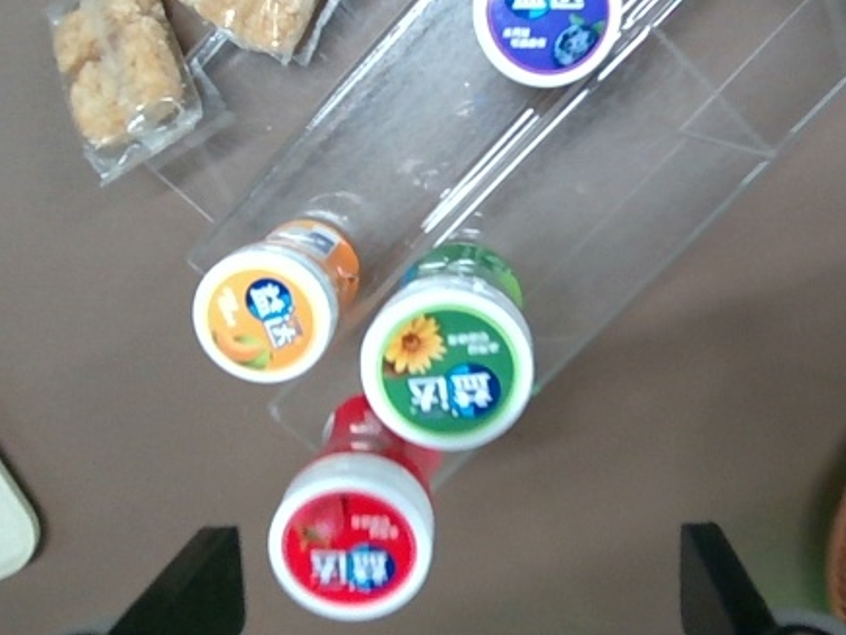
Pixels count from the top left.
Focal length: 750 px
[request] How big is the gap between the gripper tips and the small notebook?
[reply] not in this picture
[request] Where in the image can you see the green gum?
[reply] 447,367
